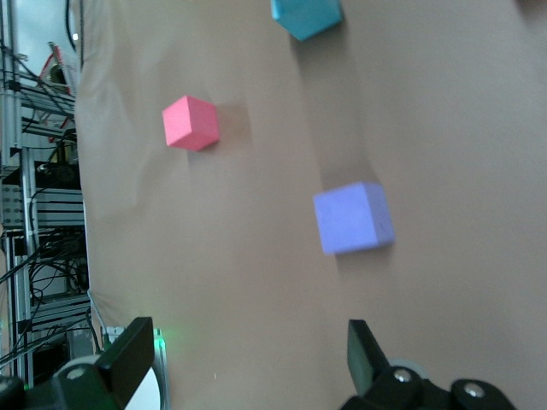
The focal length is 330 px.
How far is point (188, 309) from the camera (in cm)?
56.1
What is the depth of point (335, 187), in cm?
40.9
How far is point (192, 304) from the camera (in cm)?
55.5
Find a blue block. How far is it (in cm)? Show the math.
Location: (306, 15)
Opposite edges: (275, 20), (341, 20)
Span in the image = 341 - 275 = 66 px
Physical span ≈ 8.2 cm
Depth = focal length * physical span / span in the image = 330 * 8.2 / 66 = 41.0 cm
